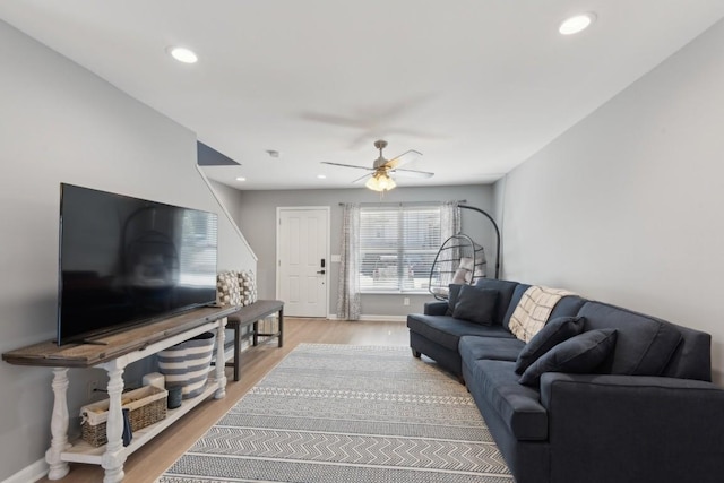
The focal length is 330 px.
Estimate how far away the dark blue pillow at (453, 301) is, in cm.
419.5
